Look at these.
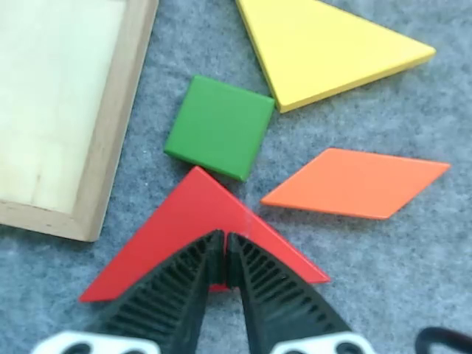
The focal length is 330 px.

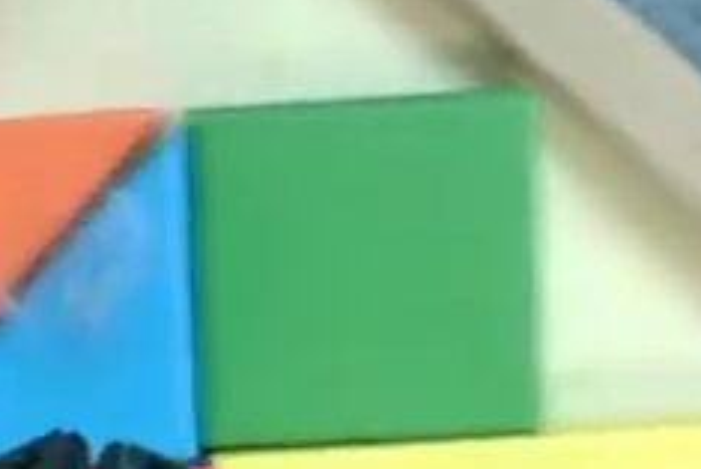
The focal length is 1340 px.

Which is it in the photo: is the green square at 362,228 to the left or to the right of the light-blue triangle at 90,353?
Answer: right
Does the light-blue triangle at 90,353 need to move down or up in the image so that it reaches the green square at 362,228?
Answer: up
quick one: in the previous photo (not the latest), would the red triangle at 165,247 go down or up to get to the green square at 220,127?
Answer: up
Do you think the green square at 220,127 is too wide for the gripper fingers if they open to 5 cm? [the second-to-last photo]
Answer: no
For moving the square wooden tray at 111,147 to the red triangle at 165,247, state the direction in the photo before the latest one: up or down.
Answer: down
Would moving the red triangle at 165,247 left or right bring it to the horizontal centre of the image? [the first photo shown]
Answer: right
